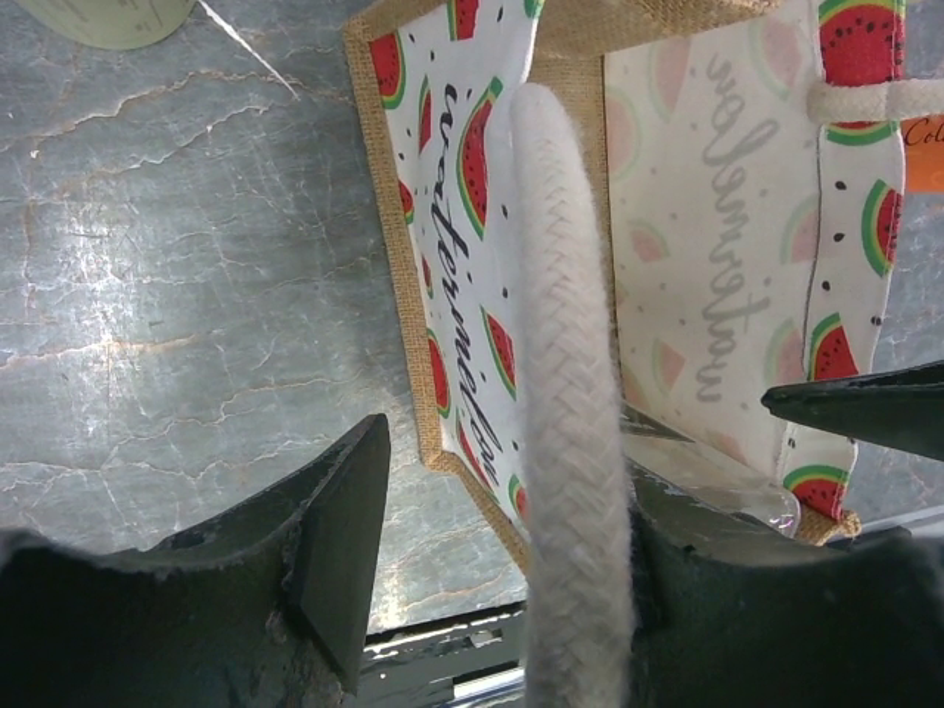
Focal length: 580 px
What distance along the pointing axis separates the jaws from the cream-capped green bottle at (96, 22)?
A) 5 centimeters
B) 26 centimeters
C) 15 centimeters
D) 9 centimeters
C
